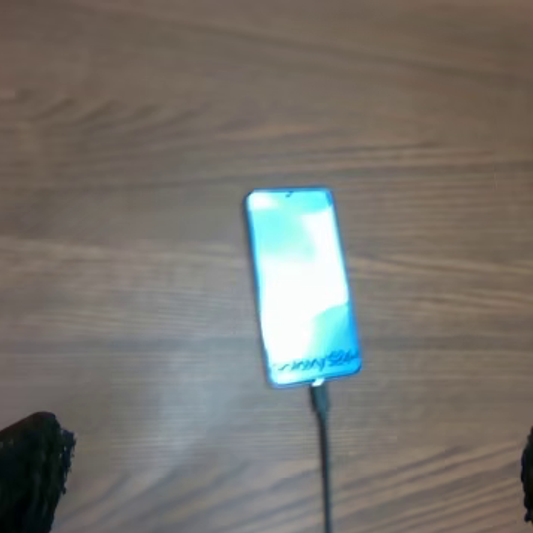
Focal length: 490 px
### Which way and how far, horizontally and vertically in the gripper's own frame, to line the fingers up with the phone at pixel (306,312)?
Right 0.1 inches; down 5.0 inches

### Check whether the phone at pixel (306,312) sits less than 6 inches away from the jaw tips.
No

